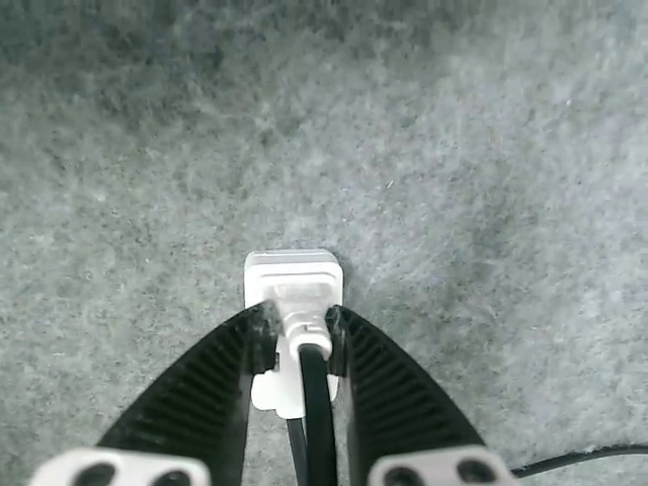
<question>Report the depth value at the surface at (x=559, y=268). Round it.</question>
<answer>14 cm.</answer>
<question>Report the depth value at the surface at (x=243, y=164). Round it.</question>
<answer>12 cm.</answer>
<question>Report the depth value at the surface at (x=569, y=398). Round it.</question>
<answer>17 cm.</answer>
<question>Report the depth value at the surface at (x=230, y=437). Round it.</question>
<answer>9 cm.</answer>
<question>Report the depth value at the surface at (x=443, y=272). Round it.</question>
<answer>14 cm.</answer>
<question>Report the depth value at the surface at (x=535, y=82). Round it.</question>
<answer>12 cm.</answer>
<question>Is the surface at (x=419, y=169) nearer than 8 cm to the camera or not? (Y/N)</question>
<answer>N.</answer>
